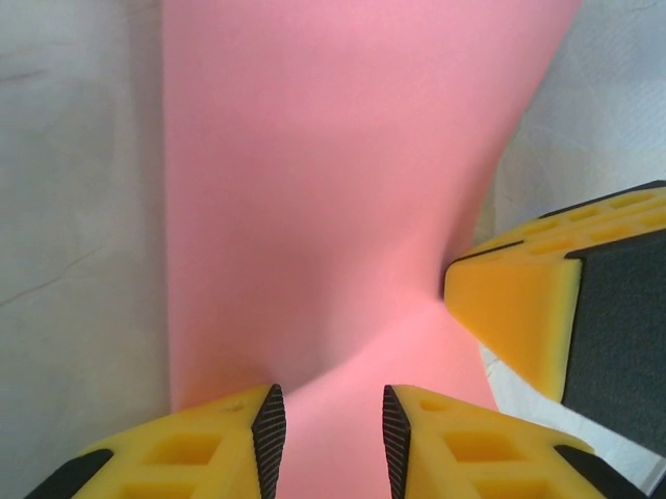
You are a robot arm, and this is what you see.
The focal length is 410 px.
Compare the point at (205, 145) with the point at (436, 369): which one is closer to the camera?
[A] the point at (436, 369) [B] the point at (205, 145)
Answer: B
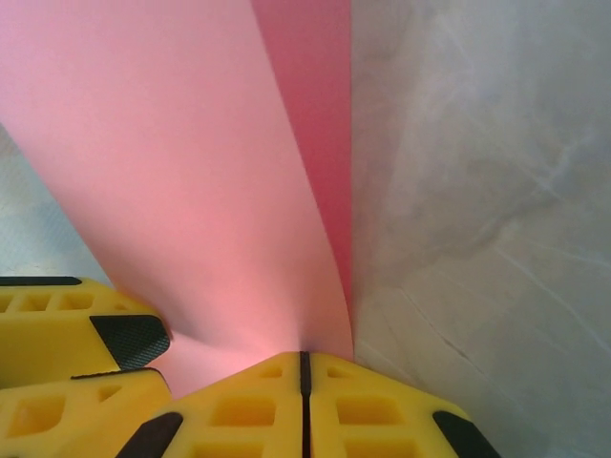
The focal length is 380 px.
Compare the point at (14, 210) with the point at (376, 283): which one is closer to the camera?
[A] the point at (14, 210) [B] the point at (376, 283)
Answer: B
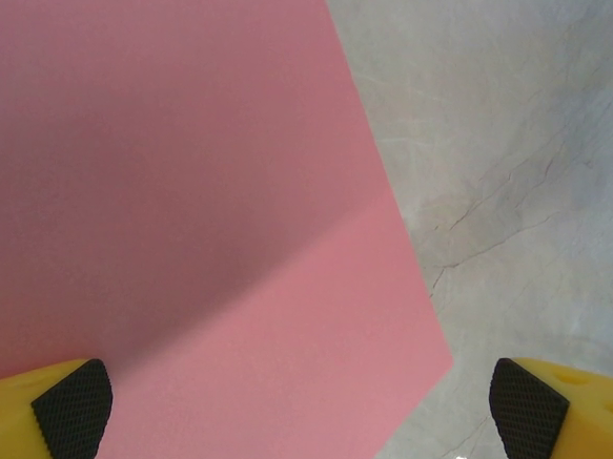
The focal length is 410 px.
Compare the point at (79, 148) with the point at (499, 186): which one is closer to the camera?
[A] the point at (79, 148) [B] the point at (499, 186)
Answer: A
